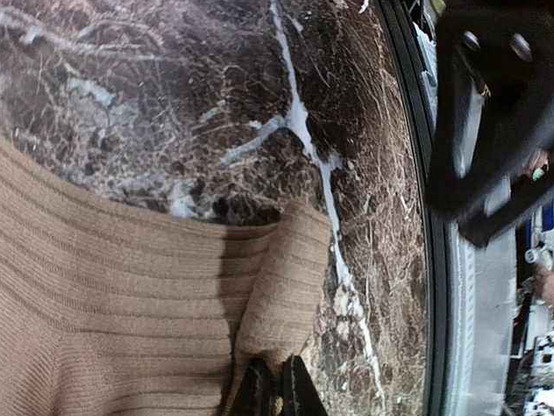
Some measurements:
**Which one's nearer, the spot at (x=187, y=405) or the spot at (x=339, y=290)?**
the spot at (x=187, y=405)

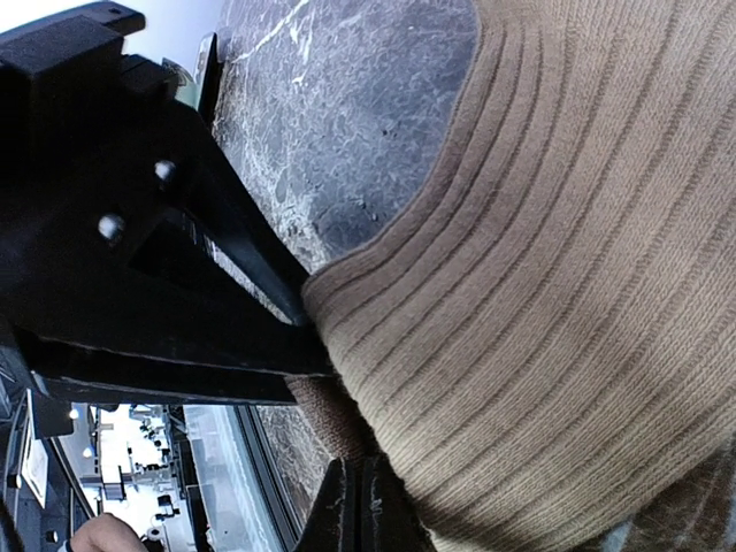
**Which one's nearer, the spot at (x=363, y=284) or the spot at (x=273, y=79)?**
the spot at (x=363, y=284)

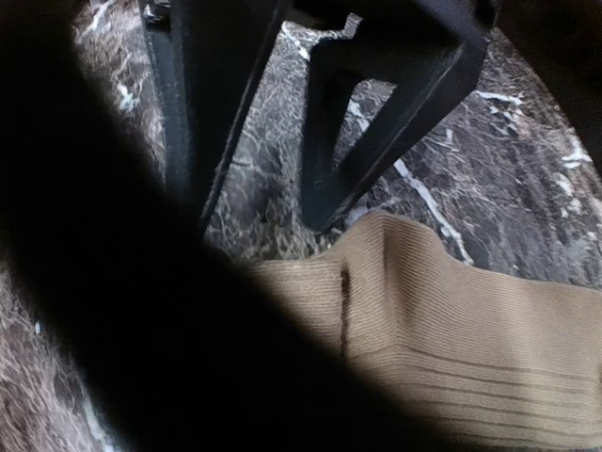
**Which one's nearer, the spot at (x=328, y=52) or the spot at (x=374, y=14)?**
the spot at (x=374, y=14)

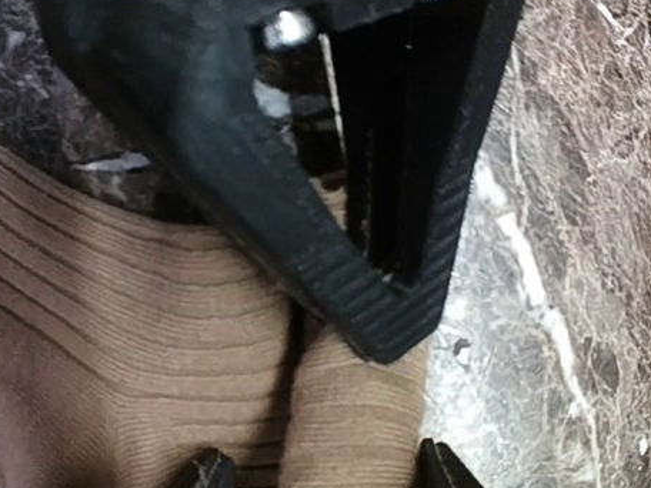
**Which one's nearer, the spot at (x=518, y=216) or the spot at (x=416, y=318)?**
the spot at (x=416, y=318)

